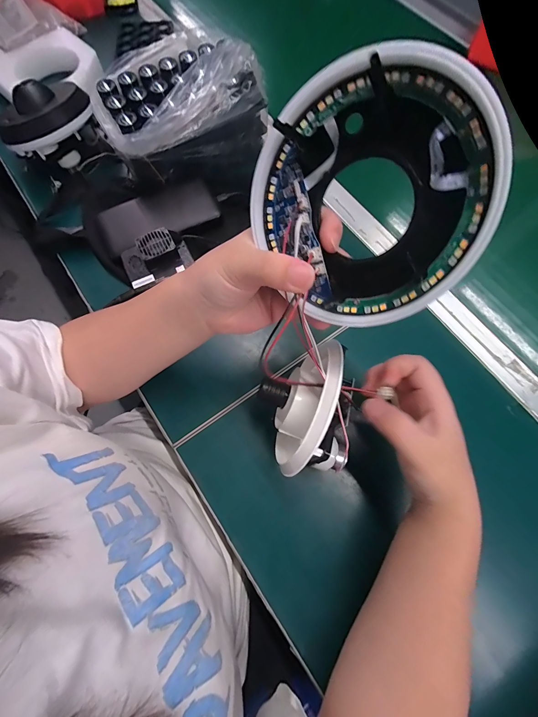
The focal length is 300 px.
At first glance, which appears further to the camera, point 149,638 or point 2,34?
point 2,34

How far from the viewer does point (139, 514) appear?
222 mm

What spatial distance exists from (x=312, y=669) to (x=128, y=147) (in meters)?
0.56

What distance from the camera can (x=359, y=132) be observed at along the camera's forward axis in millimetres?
172

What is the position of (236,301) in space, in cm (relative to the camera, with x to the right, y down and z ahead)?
(-2.3, -4.0, 21.0)

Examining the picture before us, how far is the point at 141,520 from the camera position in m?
0.22

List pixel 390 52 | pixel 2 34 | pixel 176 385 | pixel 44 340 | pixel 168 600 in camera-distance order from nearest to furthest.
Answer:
pixel 390 52 < pixel 168 600 < pixel 44 340 < pixel 176 385 < pixel 2 34

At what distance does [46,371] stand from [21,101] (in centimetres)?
40.3

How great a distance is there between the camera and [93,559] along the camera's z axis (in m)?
0.18

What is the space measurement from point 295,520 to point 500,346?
321 mm

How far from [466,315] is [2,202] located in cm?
167.1

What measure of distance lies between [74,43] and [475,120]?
0.67 m

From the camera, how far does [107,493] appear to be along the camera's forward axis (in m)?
0.21

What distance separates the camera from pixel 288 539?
0.995 ft

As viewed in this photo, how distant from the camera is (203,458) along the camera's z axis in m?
0.33

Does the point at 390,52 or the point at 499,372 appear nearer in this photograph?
the point at 390,52

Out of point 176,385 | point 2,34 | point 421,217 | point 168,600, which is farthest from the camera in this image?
point 2,34

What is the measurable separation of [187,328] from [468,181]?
0.20 meters

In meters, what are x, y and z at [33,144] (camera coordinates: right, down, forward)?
(-0.304, -0.277, 0.387)

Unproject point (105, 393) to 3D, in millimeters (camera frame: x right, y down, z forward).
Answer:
(-167, 36, 306)

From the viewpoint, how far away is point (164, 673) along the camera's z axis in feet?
0.58

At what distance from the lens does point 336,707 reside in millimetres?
232

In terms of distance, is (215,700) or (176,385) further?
(176,385)
